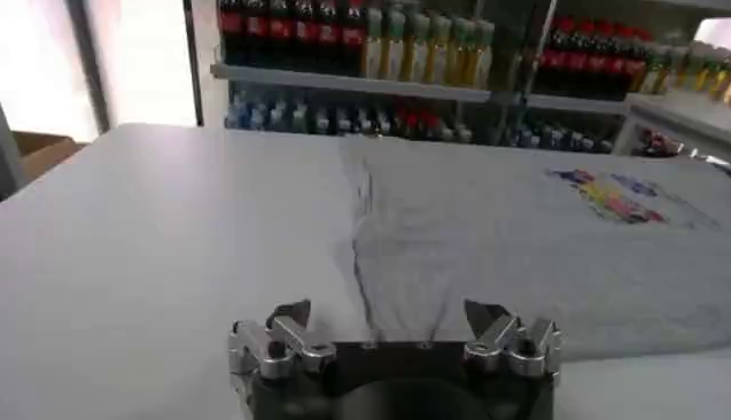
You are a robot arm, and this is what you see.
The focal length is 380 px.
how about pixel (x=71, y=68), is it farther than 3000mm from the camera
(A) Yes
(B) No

B

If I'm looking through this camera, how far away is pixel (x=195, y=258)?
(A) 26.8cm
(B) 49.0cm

A

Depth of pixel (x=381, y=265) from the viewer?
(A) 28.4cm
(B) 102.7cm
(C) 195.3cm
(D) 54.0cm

A

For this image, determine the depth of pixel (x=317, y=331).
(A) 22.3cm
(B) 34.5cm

A

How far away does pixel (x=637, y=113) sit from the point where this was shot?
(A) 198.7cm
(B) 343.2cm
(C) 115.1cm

C

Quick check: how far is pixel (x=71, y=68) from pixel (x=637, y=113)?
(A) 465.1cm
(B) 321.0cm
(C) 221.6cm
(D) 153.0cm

C

